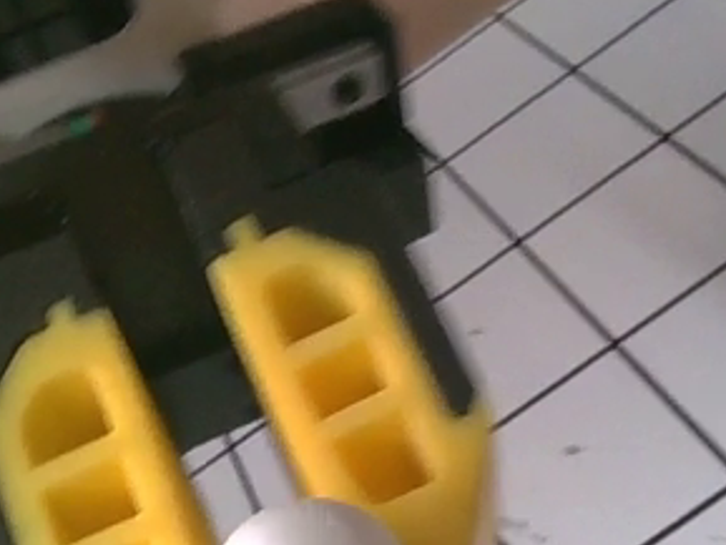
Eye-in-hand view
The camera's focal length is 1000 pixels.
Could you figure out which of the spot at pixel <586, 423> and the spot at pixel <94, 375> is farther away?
the spot at pixel <586, 423>

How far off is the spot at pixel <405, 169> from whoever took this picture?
6.7 in

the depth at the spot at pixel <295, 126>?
5.7 in

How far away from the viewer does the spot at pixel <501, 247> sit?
22.3 in

